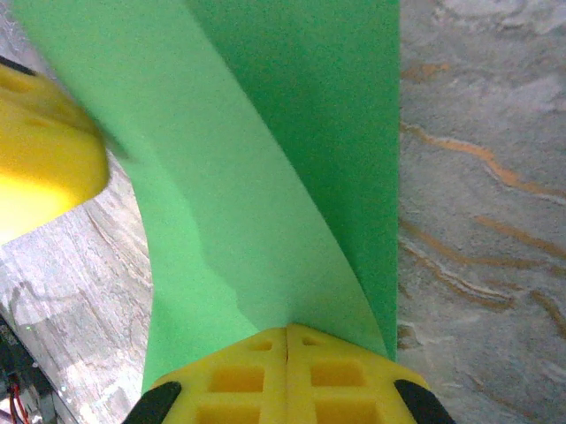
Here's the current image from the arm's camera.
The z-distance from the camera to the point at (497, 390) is 6.3 centimetres.
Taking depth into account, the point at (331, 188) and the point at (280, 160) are 1.5 centimetres apart.
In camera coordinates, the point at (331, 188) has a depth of 7.5 centimetres.
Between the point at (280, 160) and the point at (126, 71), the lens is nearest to the point at (280, 160).
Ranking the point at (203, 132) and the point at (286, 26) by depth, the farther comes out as the point at (203, 132).
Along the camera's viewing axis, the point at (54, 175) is 8.0 centimetres out.
